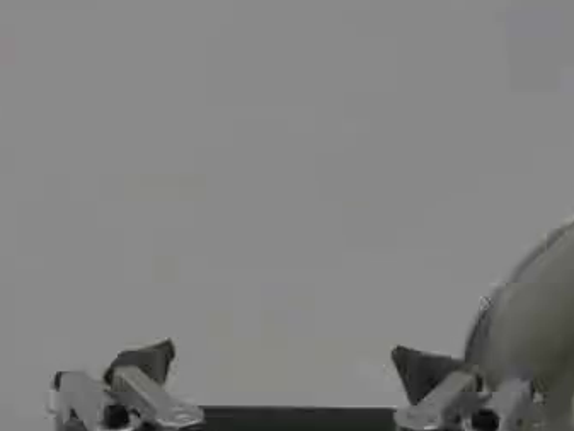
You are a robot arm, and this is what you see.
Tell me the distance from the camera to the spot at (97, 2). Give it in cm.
About 51.9 cm
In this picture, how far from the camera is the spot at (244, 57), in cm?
About 53.1 cm
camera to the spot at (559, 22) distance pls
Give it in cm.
About 54.3 cm
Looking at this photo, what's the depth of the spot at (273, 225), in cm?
About 55.3 cm
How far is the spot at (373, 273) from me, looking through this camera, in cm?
About 56.5 cm
